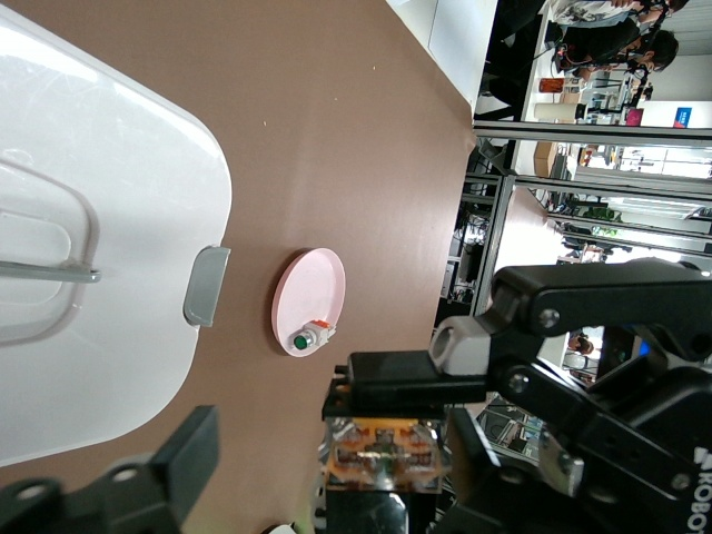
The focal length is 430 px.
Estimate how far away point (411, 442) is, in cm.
15.5
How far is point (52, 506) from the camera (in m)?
0.099
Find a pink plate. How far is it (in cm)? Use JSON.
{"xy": [309, 292], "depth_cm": 71.4}
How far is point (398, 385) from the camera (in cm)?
16.2
